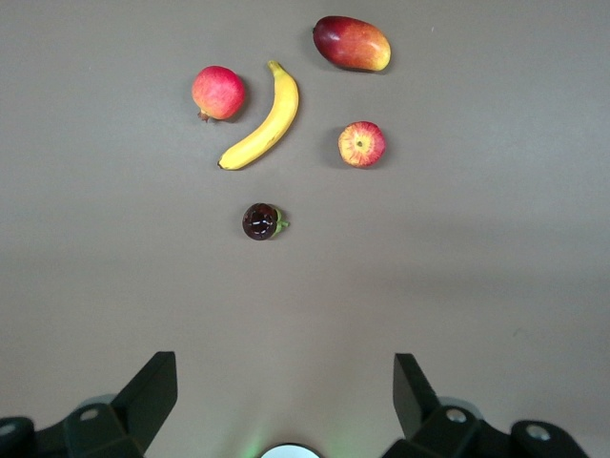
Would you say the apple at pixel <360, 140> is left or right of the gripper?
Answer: right
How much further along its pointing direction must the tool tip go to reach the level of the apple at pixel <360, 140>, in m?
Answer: 0.403
